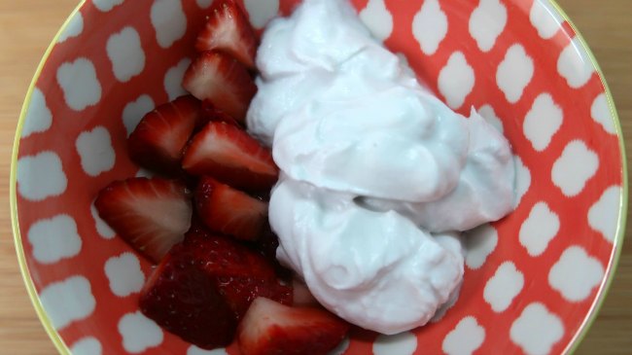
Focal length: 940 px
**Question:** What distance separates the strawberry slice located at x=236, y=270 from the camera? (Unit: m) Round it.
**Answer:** That's 0.21 metres.

